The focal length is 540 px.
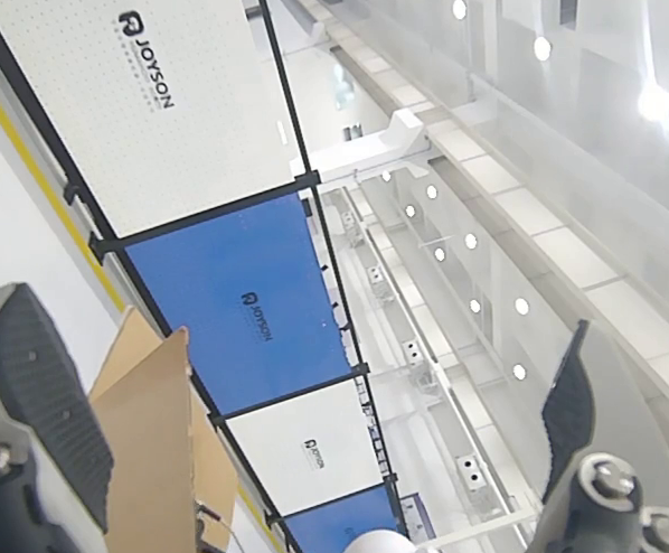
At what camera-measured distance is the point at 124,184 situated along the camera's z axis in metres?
2.53

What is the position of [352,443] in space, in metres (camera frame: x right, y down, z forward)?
(0.149, 1.290, 4.087)

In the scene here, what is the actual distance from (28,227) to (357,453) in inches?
117.43

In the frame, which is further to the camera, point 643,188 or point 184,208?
point 643,188

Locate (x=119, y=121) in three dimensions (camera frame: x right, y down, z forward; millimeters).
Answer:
(-959, -695, 2357)

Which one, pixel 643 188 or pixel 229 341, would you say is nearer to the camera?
pixel 229 341

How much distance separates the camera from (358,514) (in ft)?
15.29

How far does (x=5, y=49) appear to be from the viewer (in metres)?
2.09

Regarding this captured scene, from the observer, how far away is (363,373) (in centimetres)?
363.2

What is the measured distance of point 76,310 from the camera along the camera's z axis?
7.476ft

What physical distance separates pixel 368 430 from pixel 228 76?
107.53 inches

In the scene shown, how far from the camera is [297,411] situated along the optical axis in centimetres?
374.0

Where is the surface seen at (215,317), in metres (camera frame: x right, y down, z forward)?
(-0.691, 0.238, 3.099)

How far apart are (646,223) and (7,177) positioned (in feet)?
33.01

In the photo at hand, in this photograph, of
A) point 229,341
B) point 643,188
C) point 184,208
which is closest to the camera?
point 184,208

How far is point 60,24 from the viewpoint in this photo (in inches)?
82.22

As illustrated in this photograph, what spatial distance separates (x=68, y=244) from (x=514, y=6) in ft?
35.84

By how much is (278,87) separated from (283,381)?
189.6 centimetres

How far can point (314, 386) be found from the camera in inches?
142.82

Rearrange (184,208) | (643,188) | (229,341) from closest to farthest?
(184,208)
(229,341)
(643,188)

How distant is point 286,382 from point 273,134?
1.70m

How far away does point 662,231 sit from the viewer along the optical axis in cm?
924.3
